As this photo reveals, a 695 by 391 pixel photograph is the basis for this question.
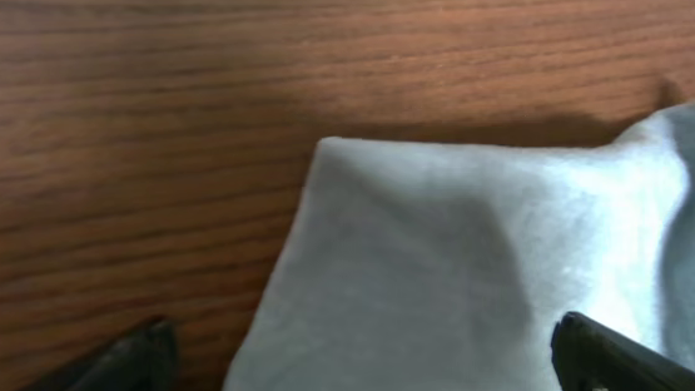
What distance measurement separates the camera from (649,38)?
0.154m

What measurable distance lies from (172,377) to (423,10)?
0.129 meters

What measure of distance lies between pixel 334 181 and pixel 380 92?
32 mm

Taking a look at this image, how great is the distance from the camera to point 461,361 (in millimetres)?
113

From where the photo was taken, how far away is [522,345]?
0.114 m

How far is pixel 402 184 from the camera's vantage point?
11.7cm

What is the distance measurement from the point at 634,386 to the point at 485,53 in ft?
0.349

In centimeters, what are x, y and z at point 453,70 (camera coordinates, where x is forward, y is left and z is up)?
(13.2, -3.5, 4.1)

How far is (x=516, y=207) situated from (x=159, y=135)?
0.336 feet

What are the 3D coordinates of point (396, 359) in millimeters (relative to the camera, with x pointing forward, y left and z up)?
(111, -13, -45)

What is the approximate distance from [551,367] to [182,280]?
0.104m

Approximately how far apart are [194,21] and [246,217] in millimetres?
58

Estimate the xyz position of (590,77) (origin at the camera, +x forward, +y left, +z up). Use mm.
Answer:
(144, -89, 43)

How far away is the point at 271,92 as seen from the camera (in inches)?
4.65

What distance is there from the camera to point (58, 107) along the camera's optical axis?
0.106 metres

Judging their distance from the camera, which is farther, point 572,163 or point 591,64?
point 591,64

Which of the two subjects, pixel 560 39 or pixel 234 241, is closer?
pixel 234 241

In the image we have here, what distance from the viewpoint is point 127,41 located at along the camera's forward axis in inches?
4.41

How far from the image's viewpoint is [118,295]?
0.332ft

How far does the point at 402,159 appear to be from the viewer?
4.64 inches

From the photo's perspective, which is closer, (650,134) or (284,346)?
(284,346)
